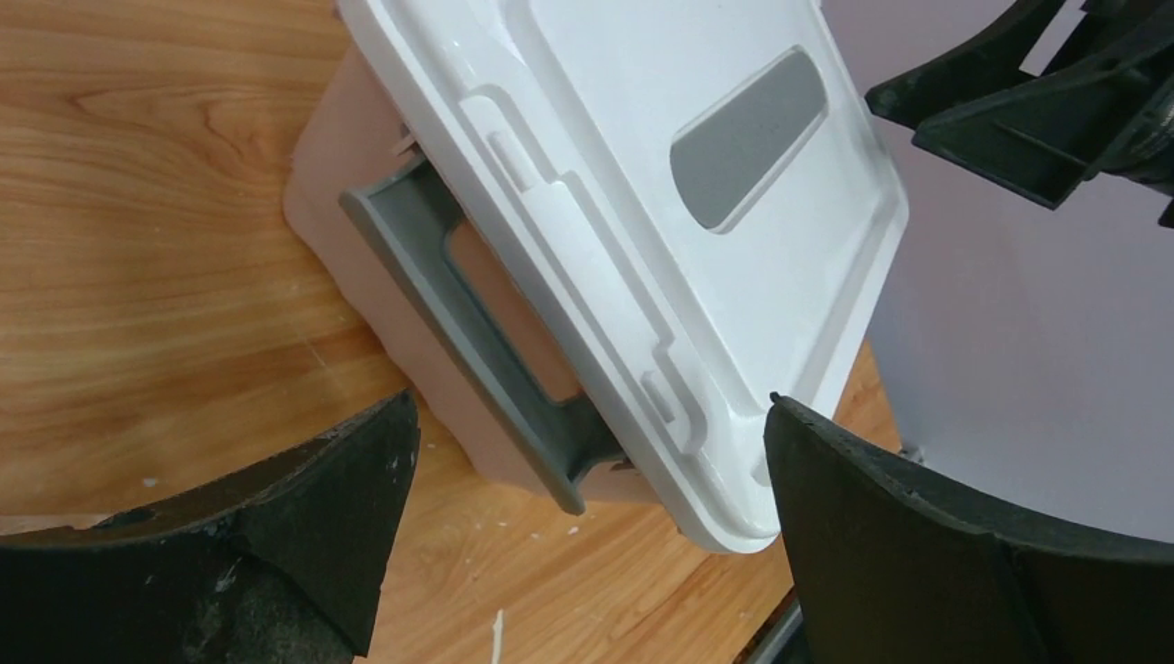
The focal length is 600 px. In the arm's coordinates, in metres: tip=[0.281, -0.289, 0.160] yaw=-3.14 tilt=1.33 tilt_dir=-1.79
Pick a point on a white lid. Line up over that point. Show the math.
White lid: at (625, 123)
Going straight down, the gripper lands at: (507, 429)
Offset right in the picture ≈ 0.003 m
Offset up in the picture ≈ 0.084 m
Picture right, in the arm's axes = (cos(yaw), sin(yaw)) = (cos(-3.14), sin(-3.14)) = (-1.000, -0.002)
Picture up, in the arm's axes = (-sin(yaw), cos(yaw)) = (0.002, -1.000)
Move = offset right * picture right + offset up * picture up = 0.003 * (-1.000, -0.002) + 0.084 * (0.002, -1.000) = (-0.003, -0.084) m
New position = tip + move = (0.281, -0.289) + (-0.003, -0.084) = (0.278, -0.373) m
Length of the move = sqrt((-0.003)^2 + (-0.084)^2) = 0.084 m
Lined up before moving (within 0.02 m)? 0.084 >= 0.02, so no
